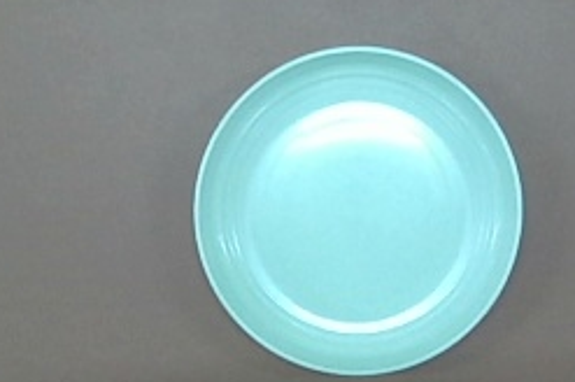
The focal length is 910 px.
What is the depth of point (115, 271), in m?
0.58
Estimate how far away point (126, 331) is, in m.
0.58
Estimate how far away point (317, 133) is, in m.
0.56
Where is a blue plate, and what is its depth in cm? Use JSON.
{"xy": [357, 194], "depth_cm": 56.4}
